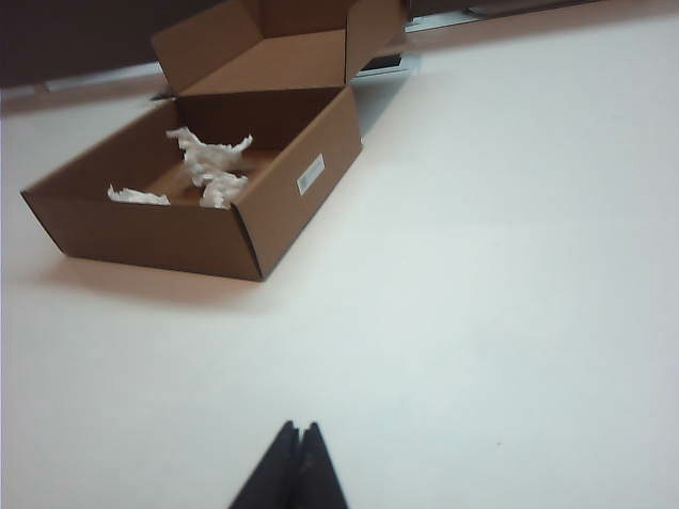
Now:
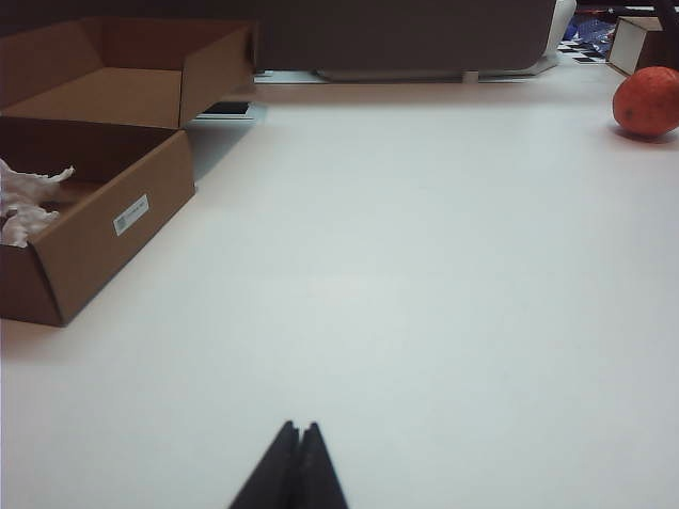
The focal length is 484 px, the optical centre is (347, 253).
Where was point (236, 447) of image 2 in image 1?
[442, 398]
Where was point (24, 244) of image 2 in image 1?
[227, 206]
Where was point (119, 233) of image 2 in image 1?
[302, 192]
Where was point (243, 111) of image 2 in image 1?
[397, 63]
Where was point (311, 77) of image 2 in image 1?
[462, 16]
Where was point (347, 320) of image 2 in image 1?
[545, 270]
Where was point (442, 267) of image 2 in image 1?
[657, 206]
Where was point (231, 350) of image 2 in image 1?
[421, 302]
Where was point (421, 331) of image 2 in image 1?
[640, 280]
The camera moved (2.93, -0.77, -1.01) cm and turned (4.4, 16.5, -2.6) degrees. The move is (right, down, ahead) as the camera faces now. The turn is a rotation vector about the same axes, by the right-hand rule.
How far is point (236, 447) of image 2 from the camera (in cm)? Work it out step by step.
In image 1: (442, 398)
Lens distortion: small
Corrected for the turn = (442, 398) rotated by (-4.4, -16.5, 2.6) degrees = (294, 439)
Shift in x = 294 - 236 = 58 px
Pixels from centre = 294 - 347 = -53 px
Depth = (focal length × move right - pixels from centre × move ahead) / shift = (484 × 2.93 - (-53) × (-1.01)) / 58 = (1418.12 - 53.53) / 58 = 1364.59 / 58 = 23.5 cm
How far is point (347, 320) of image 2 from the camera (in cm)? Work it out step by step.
In image 1: (545, 270)
Lens distortion: small
Corrected for the turn = (545, 270) rotated by (-4.4, -16.5, 2.6) degrees = (395, 310)
Shift in x = 395 - 347 = 48 px
Pixels from centre = 395 - 347 = 48 px
Depth = (focal length × move right - pixels from centre × move ahead) / shift = (484 × 2.93 - 48 × (-1.01)) / 48 = (1418.12 - (-48.48)) / 48 = 1466.6 / 48 = 30.6 cm
